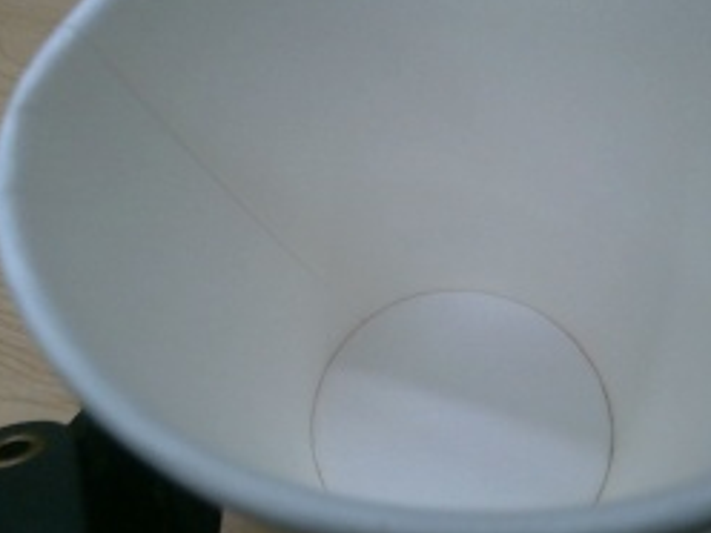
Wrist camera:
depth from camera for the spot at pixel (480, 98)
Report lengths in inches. 3.4 in
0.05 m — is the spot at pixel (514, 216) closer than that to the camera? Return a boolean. false
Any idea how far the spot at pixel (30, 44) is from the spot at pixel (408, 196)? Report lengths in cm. 16.3 cm
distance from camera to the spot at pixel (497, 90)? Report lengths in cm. 8.2 cm
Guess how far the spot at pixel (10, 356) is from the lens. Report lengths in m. 0.136 m
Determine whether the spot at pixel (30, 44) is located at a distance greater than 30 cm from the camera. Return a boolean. false
